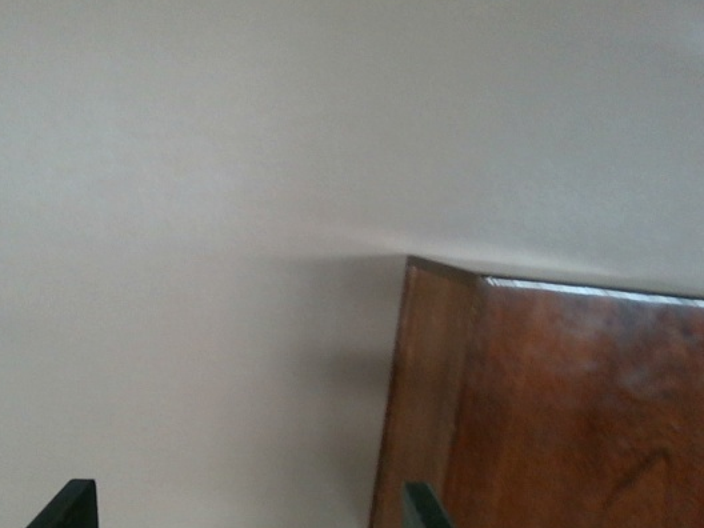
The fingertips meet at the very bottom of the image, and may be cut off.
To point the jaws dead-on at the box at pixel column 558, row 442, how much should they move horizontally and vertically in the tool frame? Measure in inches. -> right by 8.4 / down by 2.0
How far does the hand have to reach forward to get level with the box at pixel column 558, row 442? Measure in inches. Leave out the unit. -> 8.3
